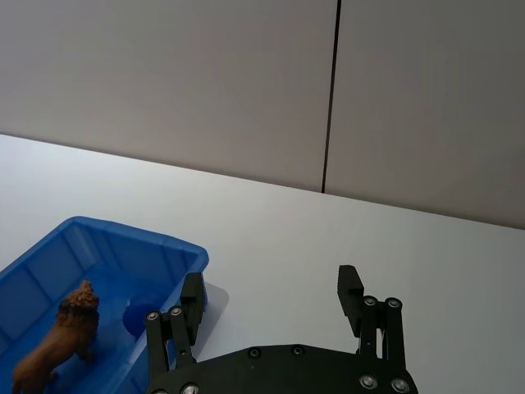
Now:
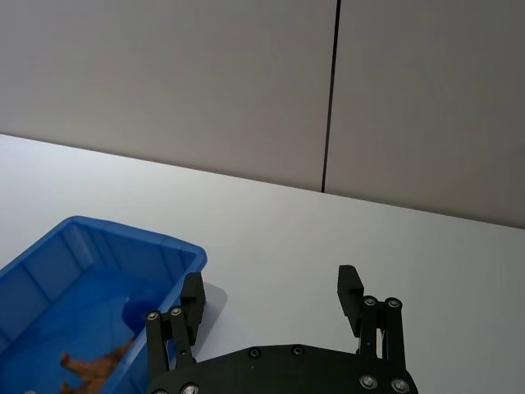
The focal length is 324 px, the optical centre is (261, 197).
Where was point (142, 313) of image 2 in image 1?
[143, 313]
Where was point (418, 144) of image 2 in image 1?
[418, 145]
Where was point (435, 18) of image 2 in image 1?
[436, 20]
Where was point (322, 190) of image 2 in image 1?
[323, 191]
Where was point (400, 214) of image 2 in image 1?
[400, 215]
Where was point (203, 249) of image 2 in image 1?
[204, 250]
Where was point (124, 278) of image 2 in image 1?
[125, 279]
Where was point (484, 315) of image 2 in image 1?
[484, 315]
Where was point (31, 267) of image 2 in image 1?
[33, 267]
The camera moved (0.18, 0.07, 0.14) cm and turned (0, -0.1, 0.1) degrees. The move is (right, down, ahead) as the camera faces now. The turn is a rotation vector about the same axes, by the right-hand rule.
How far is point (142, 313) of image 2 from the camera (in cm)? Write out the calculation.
In image 1: (143, 313)
Lens distortion: small
Without the rotation = (143, 313) rotated by (0, 0.1, -0.1) degrees = (144, 313)
Parallax in x = 144 − 142 = 2 px, too small to triangulate
Depth ≈ 29.4 cm
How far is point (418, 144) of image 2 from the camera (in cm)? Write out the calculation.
In image 1: (418, 145)
Lens distortion: small
Without the rotation = (418, 145) rotated by (0, 0.1, -0.1) degrees = (419, 145)
Parallax in x = 419 − 418 = 1 px, too small to triangulate
Depth ≈ 40.6 cm
